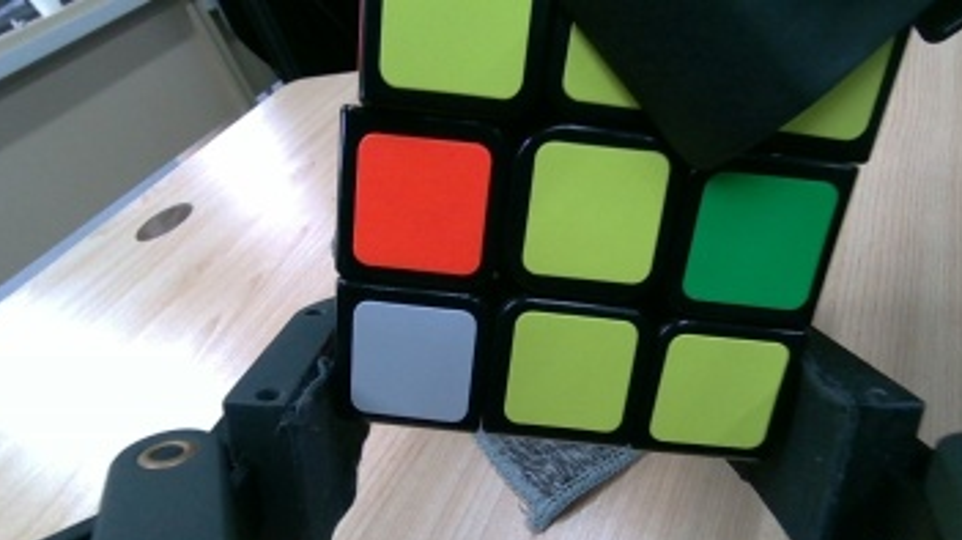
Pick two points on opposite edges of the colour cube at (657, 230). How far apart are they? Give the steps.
Real size ≈ 6.1 cm
Endpoints: (340, 199), (831, 248)
Size in the image = sqrt((831 - 340)^2 + (248 - 199)^2) = 493 px
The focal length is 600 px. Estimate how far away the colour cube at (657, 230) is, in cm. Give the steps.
Depth = focal length * real size / size in the image = 600 * 6.1 / 493 = 7.4 cm
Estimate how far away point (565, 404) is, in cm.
8.0
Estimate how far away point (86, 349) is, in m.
0.35
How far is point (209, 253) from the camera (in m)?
0.40
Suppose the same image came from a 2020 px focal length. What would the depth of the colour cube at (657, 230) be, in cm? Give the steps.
Depth = focal length * real size / size in the image = 2020 * 6.1 / 493 = 25.0 cm
